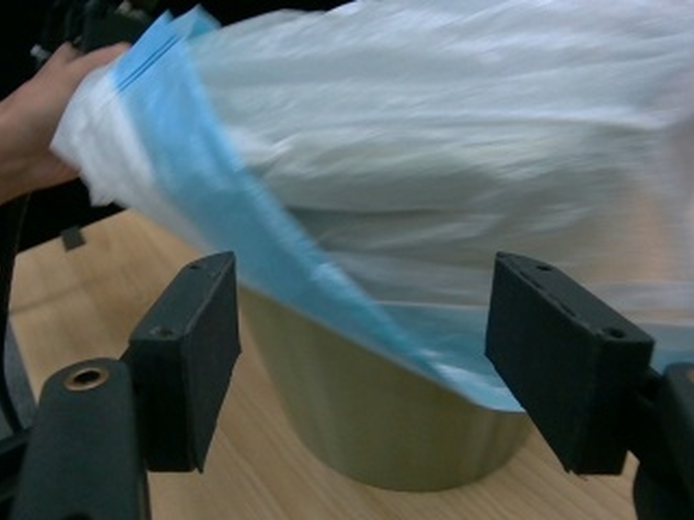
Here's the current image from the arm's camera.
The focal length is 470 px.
Input: Compute the depth of the spot at (22,167) in camera coordinates. In centimetres, please.
Output: 29.9
Input: Out of the spot at (582,349) and the bin near (384,423), which is closer in?
Output: spot at (582,349)
Input: Of the spot at (170,365) and the spot at (556,274), which has the smaller depth?
Output: spot at (170,365)
Input: ok so the spot at (441,386) and the spot at (126,328), which one is further away from the camera in this shot
Output: spot at (126,328)
